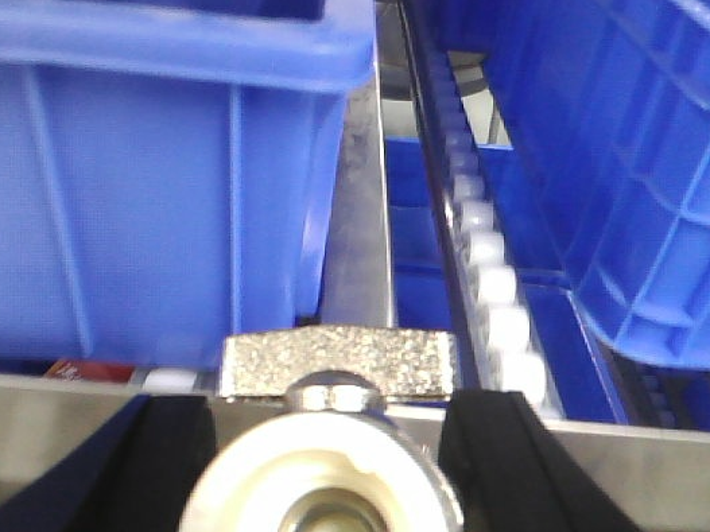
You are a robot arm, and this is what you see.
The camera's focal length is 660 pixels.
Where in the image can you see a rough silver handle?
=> 341,360
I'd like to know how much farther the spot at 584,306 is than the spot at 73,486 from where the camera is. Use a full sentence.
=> Taking the spot at 73,486 as the reference, the spot at 584,306 is farther away by 0.289 m.
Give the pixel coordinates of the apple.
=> I don't see an apple.
